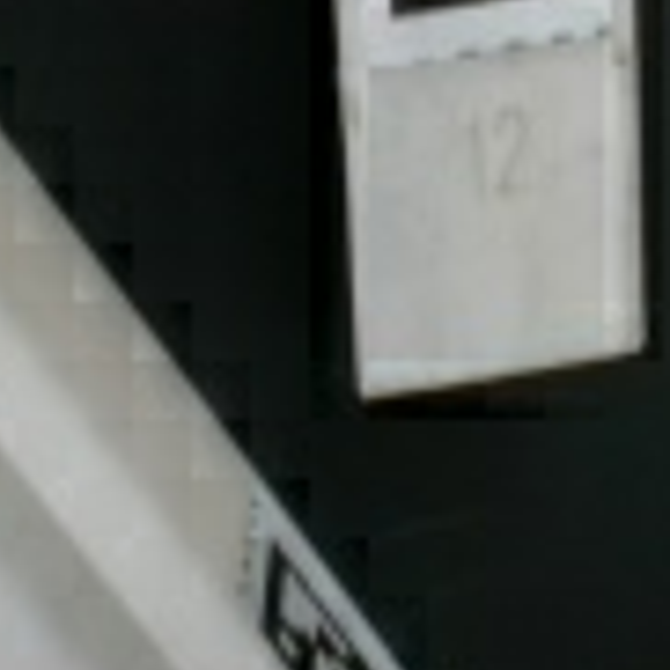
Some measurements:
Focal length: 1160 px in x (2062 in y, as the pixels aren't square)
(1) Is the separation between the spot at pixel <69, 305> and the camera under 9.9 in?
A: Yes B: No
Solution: A
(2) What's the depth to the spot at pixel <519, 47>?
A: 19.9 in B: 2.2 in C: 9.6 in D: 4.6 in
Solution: D
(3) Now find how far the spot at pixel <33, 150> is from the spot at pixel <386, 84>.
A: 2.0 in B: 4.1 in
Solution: A
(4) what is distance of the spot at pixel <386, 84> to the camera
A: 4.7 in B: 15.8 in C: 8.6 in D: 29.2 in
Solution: A
